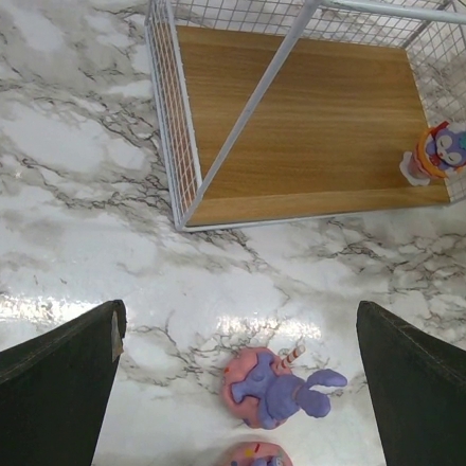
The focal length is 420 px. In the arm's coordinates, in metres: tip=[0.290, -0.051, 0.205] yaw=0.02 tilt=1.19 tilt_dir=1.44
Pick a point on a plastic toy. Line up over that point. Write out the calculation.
Plastic toy: pixel (262, 392)
Going straight down, the gripper lands at: (163, 348)
Error right in the image ≈ 0.069 m
Error up in the image ≈ -0.032 m
Image right, in the arm's axes = (cos(yaw), sin(yaw)) = (cos(0.02), sin(0.02)) = (1.000, 0.020)
Image up, in the arm's axes = (-sin(yaw), cos(yaw)) = (-0.020, 1.000)
Move = error right * image right + error up * image up = 0.069 * (1.000, 0.020) + (-0.032) * (-0.020, 1.000) = (0.070, -0.031) m
New position = tip + move = (0.290, -0.051) + (0.070, -0.031) = (0.360, -0.082) m
Distance to move = sqrt(0.070^2 + (-0.031)^2) = 0.077 m
Lined up to begin with (within 0.02 m)? 0.077 >= 0.02, so no
